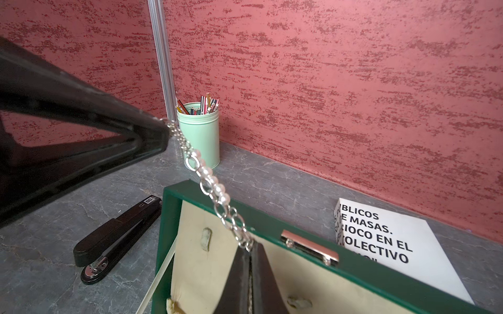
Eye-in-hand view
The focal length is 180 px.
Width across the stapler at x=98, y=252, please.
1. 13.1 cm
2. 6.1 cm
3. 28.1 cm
2
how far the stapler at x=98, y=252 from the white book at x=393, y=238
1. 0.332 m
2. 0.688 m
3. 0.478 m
3
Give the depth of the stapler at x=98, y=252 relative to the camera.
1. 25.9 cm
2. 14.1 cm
1
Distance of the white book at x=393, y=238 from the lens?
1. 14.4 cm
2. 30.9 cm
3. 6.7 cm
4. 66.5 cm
2
